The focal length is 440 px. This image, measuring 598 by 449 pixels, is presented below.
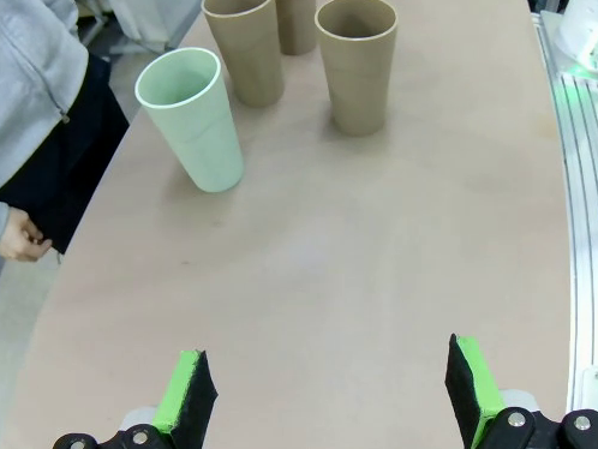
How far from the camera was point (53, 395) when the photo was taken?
16.16 inches

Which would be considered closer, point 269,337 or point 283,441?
point 283,441

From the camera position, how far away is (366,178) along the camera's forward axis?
1.673 feet

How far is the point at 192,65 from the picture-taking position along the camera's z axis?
0.432 metres

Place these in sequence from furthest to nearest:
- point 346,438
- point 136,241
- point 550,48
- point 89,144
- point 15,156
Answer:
1. point 550,48
2. point 89,144
3. point 15,156
4. point 136,241
5. point 346,438

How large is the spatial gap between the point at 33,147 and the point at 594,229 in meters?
0.892

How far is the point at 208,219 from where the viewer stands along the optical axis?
1.657ft

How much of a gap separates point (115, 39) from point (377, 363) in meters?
2.516

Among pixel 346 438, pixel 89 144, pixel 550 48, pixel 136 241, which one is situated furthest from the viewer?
pixel 550 48

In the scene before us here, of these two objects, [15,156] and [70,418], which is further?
[15,156]

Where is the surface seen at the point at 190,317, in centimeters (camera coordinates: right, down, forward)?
(-11.5, 9.9, 44.5)

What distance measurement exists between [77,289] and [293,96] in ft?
1.258

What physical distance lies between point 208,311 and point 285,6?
0.416 metres

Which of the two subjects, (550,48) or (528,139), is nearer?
(528,139)

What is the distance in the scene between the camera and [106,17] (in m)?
2.299

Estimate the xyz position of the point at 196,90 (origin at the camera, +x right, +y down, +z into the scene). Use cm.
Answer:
(-11.3, -14.8, 45.8)

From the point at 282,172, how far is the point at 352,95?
0.126m

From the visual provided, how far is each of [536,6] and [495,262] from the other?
6.932 ft

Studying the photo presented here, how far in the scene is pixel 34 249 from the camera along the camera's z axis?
0.643 m

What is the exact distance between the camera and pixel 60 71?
0.566 meters

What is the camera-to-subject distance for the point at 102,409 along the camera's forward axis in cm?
40.0

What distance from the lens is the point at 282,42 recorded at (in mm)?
619

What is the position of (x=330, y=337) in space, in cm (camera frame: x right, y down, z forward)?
(3.2, 11.2, 42.0)
